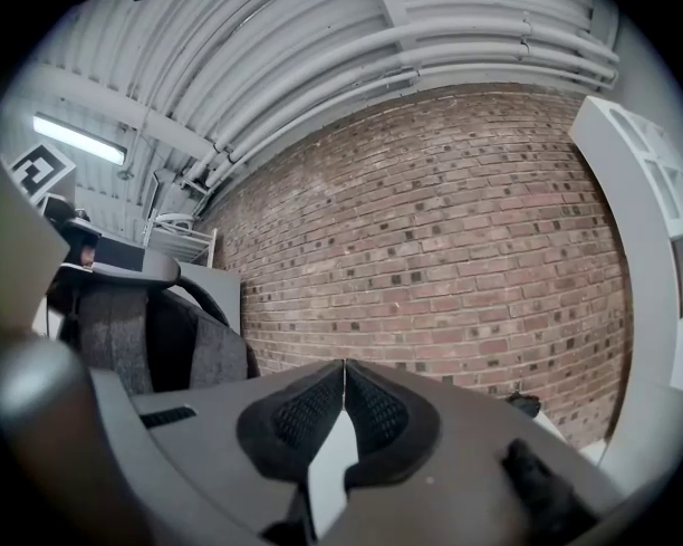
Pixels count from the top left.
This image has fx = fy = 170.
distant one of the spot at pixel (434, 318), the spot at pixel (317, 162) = the spot at pixel (317, 162)
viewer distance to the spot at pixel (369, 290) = 70.4 centimeters
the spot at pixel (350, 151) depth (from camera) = 88.6 centimeters
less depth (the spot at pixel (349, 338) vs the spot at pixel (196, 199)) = the spot at pixel (349, 338)
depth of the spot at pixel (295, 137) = 116.0 centimeters
